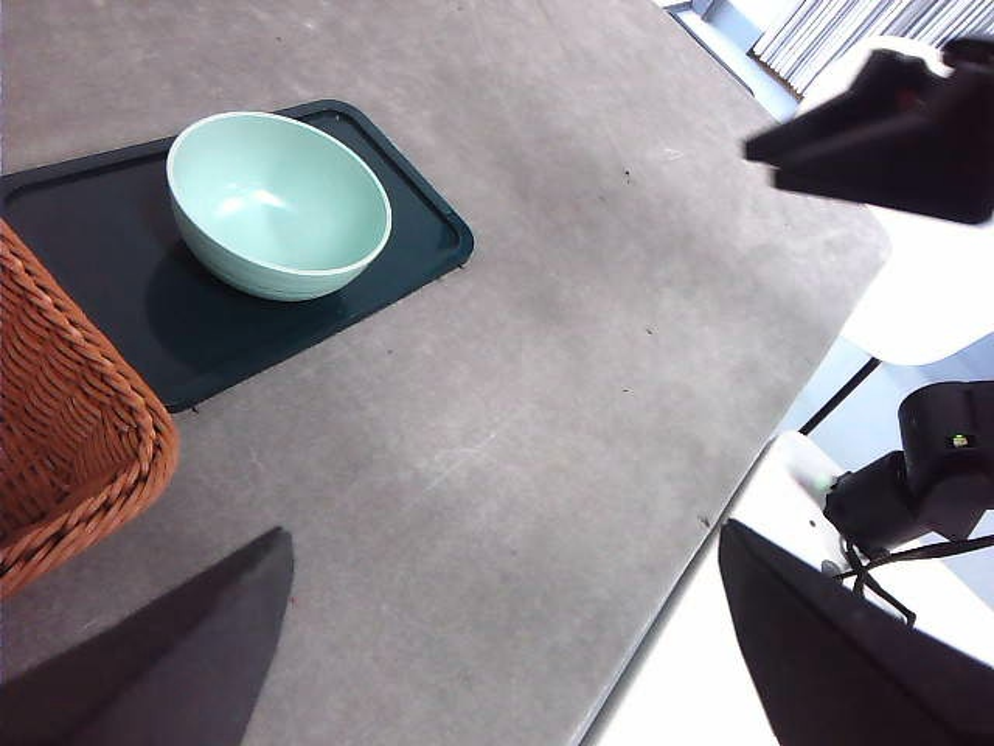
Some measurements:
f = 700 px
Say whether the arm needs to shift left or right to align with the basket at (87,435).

The basket lies to the gripper's left.

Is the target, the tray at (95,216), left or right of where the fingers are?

Relative to the end effector, the tray falls on the left.

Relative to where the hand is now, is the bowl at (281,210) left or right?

To center on the bowl, the arm must translate left.

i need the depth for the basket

The basket is at a depth of 11.8 inches.

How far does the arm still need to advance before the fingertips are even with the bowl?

Along the tool axis, the bowl sits beyond the tool tip by 14.3 inches.

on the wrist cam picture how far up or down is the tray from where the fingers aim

To bring the jaws onto the tray vertically in the wrist view, the gripper should travel 0.5 inches up.

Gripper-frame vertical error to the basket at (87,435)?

The up/down move of the end effector in its own frame that lines it up with the basket at (87,435) is 2.3 inches down.

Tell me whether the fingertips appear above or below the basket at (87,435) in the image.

The fingertips appear below the basket at (87,435) in the image.

